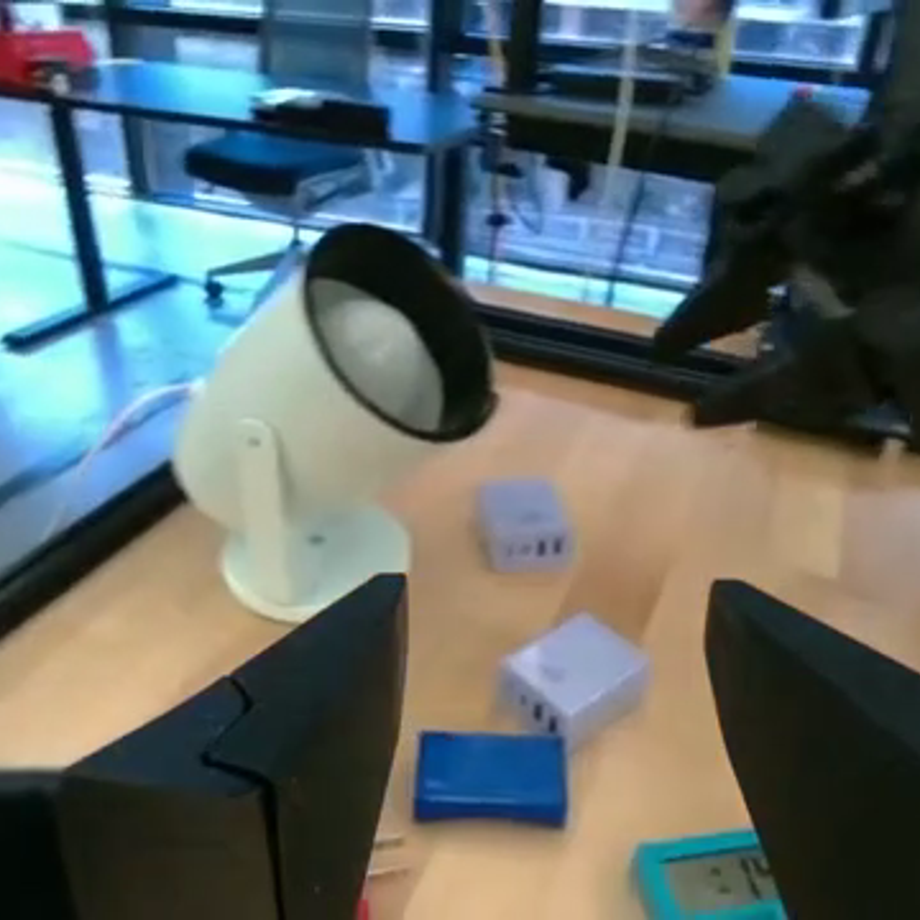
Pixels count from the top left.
the blue block at (489, 775) width, estimated:
0.034 m
approx. length of the blue block at (489, 775):
0.060 m
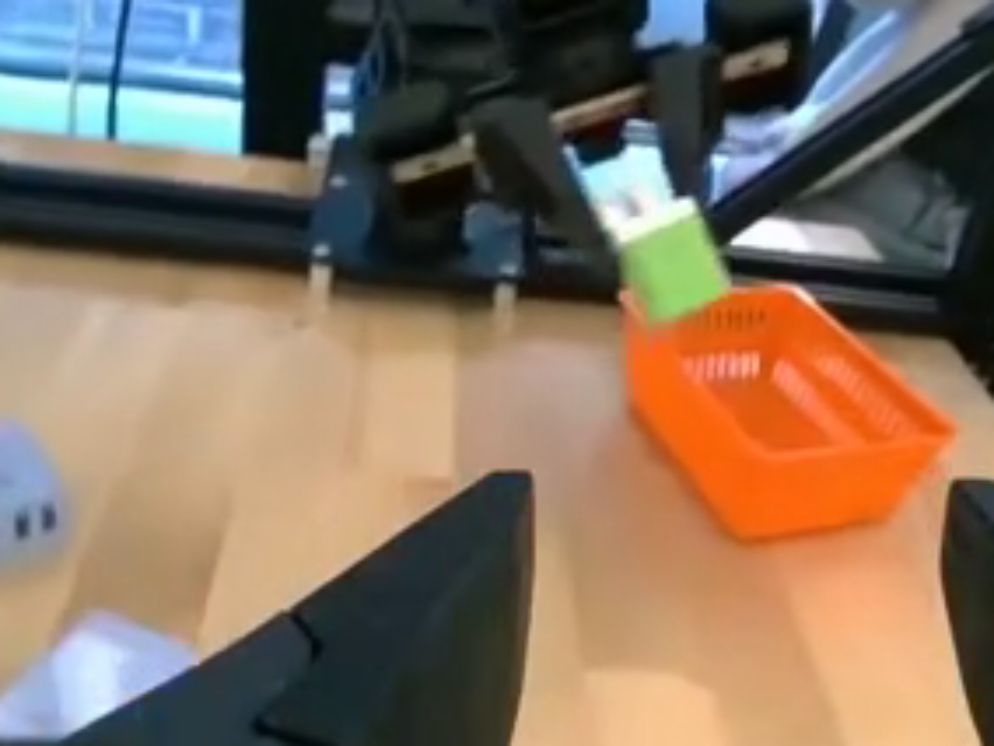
the green plug block at (663, 243) width, estimated:
0.035 m
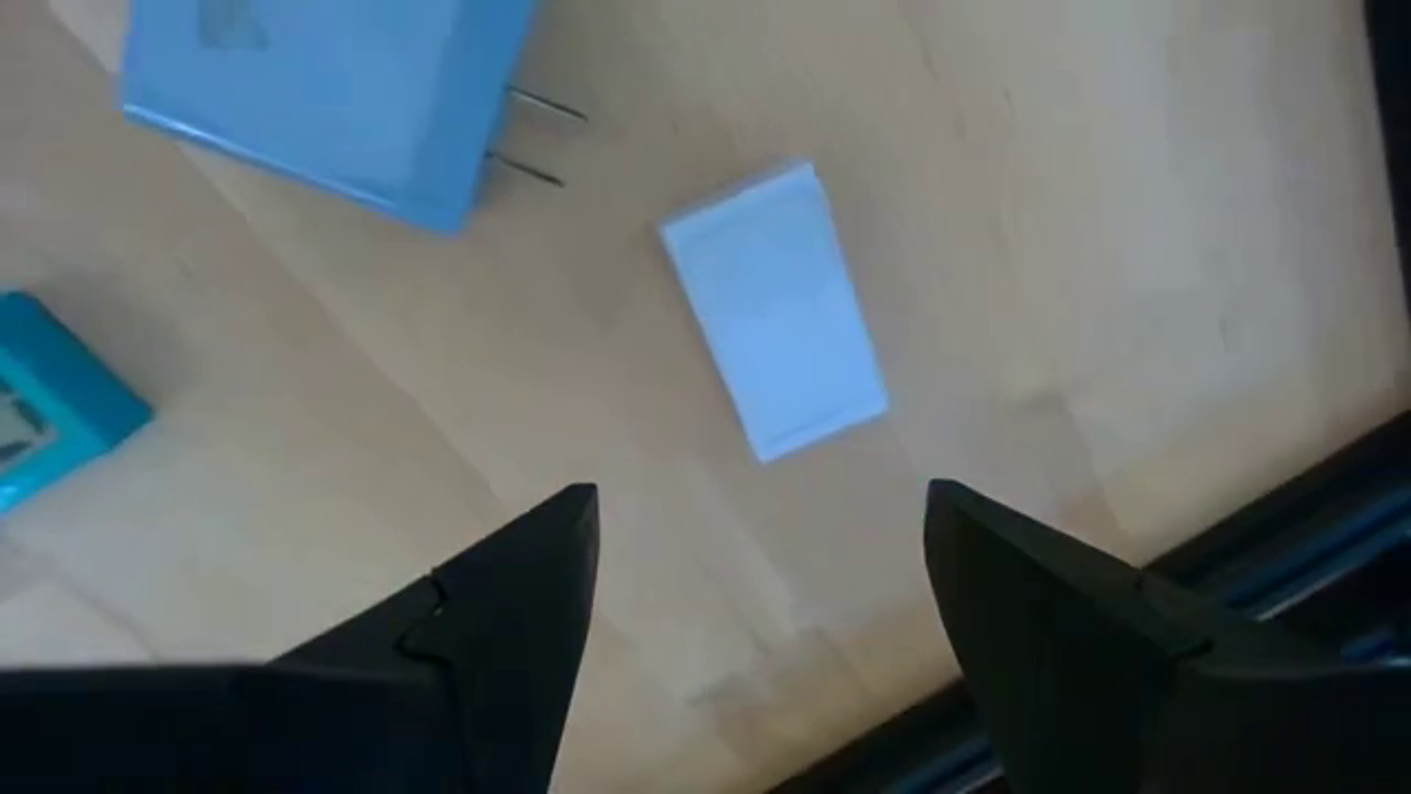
the pale blue block at (752, 243) width, estimated:
0.034 m
